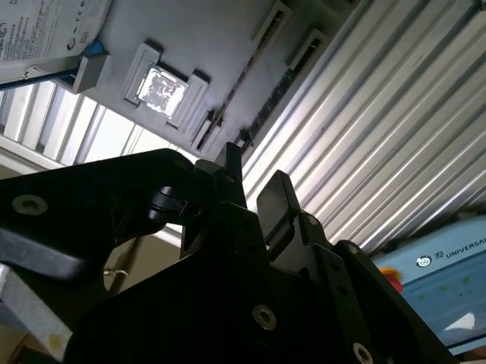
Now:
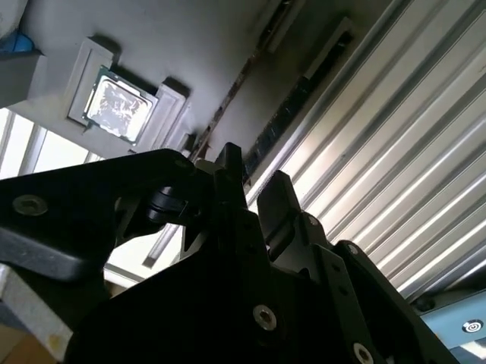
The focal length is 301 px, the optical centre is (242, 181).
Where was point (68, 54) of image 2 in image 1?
[127, 53]
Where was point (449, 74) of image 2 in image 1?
[393, 67]
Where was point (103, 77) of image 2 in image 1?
[152, 69]
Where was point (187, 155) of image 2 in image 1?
[208, 124]
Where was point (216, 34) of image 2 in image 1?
[229, 39]
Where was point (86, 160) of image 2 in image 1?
[132, 131]
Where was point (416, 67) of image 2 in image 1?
[370, 62]
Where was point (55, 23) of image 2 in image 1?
[120, 33]
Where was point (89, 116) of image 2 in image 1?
[140, 97]
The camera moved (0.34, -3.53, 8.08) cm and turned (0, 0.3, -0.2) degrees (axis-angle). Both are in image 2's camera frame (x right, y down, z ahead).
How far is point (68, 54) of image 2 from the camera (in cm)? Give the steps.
Match in image 1: (127, 53)
Lens distortion: small
Corrected for the turn = (127, 53) rotated by (0, -0.3, 0.2) degrees = (126, 52)
Parallax in x = 126 - 68 = 58 px
Pixels from centre = 126 - 242 = -116 px
Depth = (focal length * move right - pixels from centre * move ahead) / parallax = (301 * 0.34 - (-116) * 8.08) / 58 = (102.34 - (-937.28)) / 58 = 1039.62 / 58 = 17.9 cm
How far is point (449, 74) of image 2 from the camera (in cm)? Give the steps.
Match in image 1: (393, 67)
Lens distortion: small
Corrected for the turn = (393, 67) rotated by (0, -0.3, 0.2) degrees = (391, 68)
Parallax in x = 391 - 449 = -58 px
Pixels from centre = 391 - 242 = 149 px
Depth = (focal length * move right - pixels from centre * move ahead) / parallax = (301 * 0.34 - 149 * 8.08) / (-58) = (102.34 - 1203.92) / (-58) = -1101.58 / (-58) = 19.0 cm
